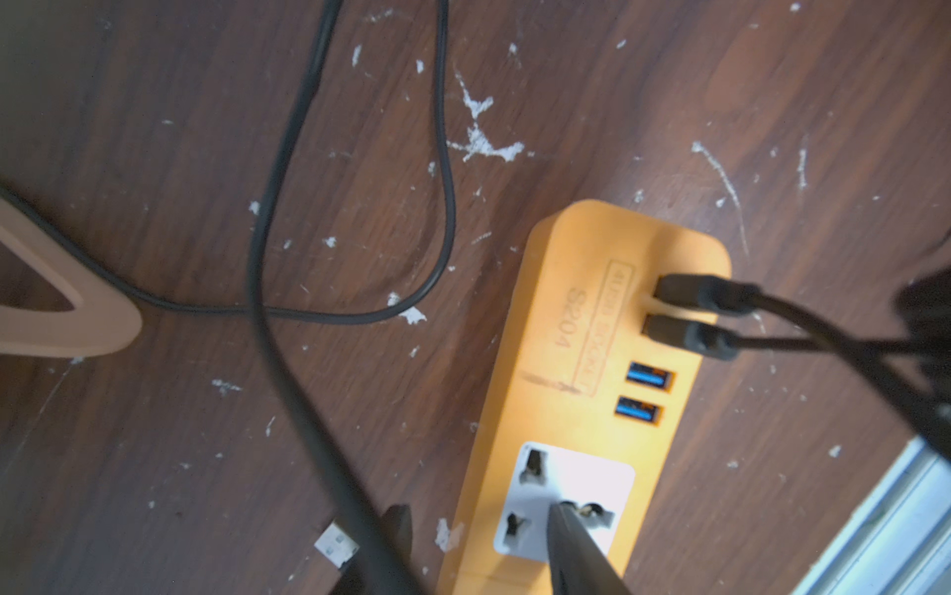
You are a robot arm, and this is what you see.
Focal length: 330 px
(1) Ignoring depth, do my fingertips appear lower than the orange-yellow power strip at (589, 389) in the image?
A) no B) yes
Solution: B
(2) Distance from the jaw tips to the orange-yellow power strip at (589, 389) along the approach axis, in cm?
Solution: 0.9 centimeters
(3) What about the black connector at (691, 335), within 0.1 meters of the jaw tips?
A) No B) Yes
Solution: B
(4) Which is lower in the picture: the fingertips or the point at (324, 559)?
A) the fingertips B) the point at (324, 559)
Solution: B
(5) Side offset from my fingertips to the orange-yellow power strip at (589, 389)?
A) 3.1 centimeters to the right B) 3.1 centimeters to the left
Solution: A
